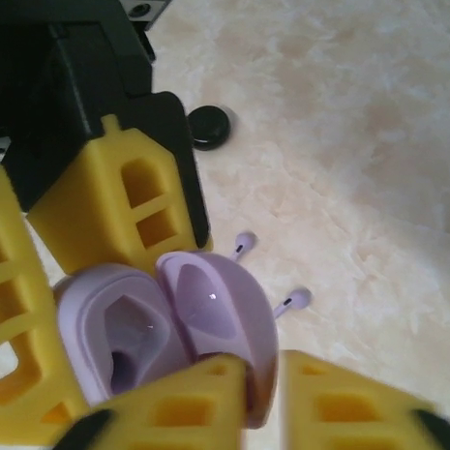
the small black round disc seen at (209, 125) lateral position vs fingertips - 51mm to the left
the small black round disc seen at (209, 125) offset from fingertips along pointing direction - 314mm
